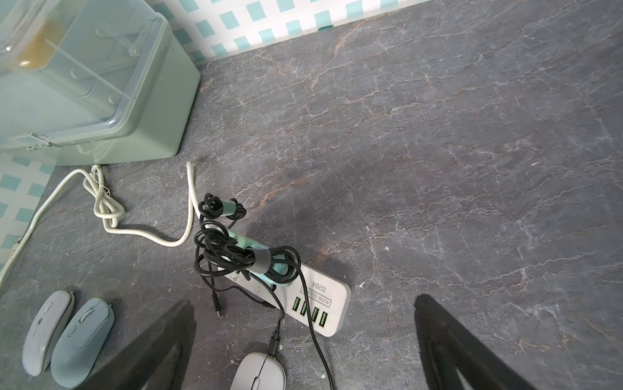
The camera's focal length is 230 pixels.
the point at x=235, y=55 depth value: 0.472 meters
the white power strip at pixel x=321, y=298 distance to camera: 0.246 meters
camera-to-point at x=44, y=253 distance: 0.440 meters
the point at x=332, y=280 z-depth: 0.248 meters
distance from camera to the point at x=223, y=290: 0.308 meters
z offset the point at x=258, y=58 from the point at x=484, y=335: 0.222 meters
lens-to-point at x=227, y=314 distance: 0.299 meters
